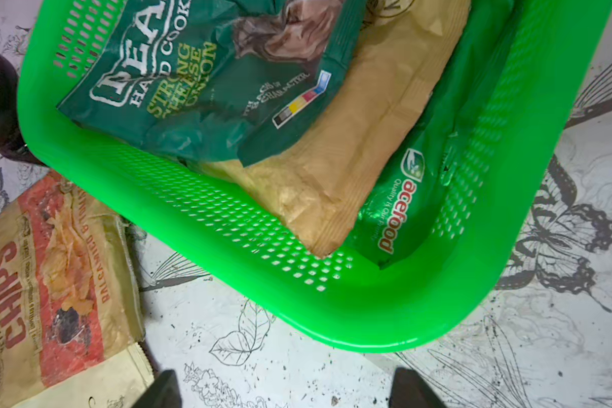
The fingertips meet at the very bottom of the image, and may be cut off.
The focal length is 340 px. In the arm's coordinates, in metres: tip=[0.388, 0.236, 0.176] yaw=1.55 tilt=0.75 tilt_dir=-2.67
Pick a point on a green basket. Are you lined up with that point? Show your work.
Green basket: at (362, 330)
Going straight down, the gripper lands at: (349, 342)
Gap right in the image ≈ 0.005 m
Gap up in the image ≈ 0.005 m
Image right, in the arm's axes = (cos(yaw), sin(yaw)) = (cos(1.55), sin(1.55)) = (0.021, 1.000)
Image up, in the arm's axes = (-sin(yaw), cos(yaw)) = (-1.000, 0.021)
Move = gap right × image right + gap up × image up = 0.005 × (0.021, 1.000) + 0.005 × (-1.000, 0.021) = (-0.005, 0.005) m
Goal = tip + move = (0.388, 0.236) + (-0.005, 0.005) = (0.383, 0.241) m
Distance to move = √((-0.005)² + 0.005²) = 0.007 m
Lined up (within 0.02 m)? 0.007 < 0.02, so yes
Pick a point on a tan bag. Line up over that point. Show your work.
Tan bag: at (362, 136)
Going straight down, the gripper lands at: (349, 342)
Gap right in the image ≈ 0.001 m
Gap up in the image ≈ 0.104 m
Image right, in the arm's axes = (cos(yaw), sin(yaw)) = (cos(1.55), sin(1.55)) = (0.021, 1.000)
Image up, in the arm's axes = (-sin(yaw), cos(yaw)) = (-1.000, 0.021)
Move = gap right × image right + gap up × image up = 0.001 × (0.021, 1.000) + 0.104 × (-1.000, 0.021) = (-0.104, 0.003) m
Goal = tip + move = (0.388, 0.236) + (-0.104, 0.003) = (0.284, 0.239) m
Distance to move = √((-0.104)² + 0.003²) = 0.104 m
Lined up already (within 0.02 m)? 0.104 ≥ 0.02, so no
